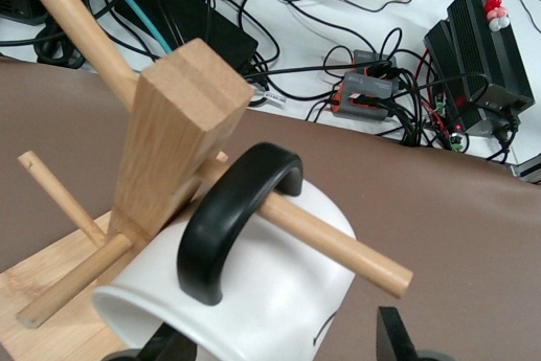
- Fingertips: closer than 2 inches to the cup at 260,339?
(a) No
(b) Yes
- b
